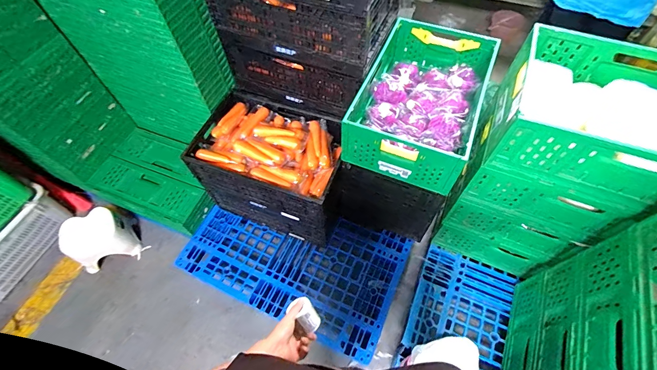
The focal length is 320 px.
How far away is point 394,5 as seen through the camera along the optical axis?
1152 mm

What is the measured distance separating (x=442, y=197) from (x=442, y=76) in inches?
18.74

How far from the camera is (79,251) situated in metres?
1.459

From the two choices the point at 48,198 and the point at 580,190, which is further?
the point at 48,198

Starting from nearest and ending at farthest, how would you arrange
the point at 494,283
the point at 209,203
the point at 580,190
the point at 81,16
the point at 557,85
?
the point at 580,190 → the point at 557,85 → the point at 81,16 → the point at 494,283 → the point at 209,203

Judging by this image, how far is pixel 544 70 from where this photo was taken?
96.5 centimetres

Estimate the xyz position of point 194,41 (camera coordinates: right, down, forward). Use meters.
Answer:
(-0.464, -0.498, 1.097)

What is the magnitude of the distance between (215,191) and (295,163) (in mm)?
391

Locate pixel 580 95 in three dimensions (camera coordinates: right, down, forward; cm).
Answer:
(72.4, -25.7, 90.5)

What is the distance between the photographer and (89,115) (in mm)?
1399

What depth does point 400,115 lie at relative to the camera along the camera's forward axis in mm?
1147

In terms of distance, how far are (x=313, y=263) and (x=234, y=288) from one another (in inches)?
14.50

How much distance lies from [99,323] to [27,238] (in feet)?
1.636

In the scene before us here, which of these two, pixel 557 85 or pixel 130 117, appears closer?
pixel 557 85

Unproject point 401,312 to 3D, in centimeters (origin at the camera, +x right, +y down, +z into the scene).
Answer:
(34.0, 59.7, 147.8)

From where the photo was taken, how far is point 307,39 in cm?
104.6

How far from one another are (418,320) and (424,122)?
31.90 inches

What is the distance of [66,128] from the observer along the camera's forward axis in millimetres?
1350

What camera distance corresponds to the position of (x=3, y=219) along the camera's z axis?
4.350 ft

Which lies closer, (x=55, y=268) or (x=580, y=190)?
(x=580, y=190)

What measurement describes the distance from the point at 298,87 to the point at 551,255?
1154 mm

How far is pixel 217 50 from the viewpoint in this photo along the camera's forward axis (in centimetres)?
120.2

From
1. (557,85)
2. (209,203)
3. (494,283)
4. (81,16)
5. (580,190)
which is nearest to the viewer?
(580,190)
